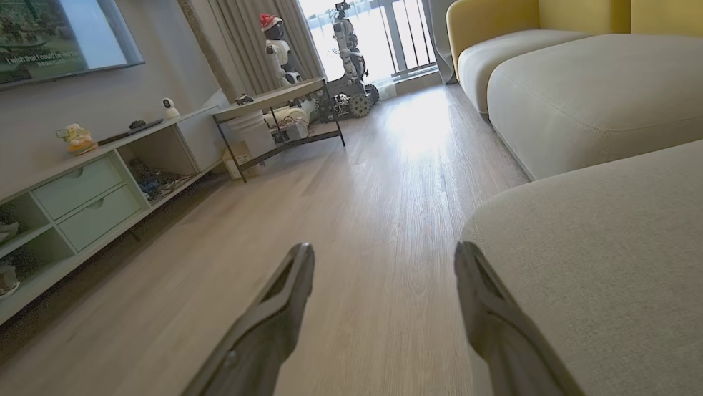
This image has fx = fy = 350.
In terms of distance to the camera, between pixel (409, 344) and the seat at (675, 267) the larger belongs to pixel (409, 344).
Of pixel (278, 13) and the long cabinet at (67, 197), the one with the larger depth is pixel (278, 13).
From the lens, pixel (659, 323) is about 9 inches away.
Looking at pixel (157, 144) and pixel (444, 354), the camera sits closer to pixel (444, 354).
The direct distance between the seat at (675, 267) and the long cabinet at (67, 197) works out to 77 inches.
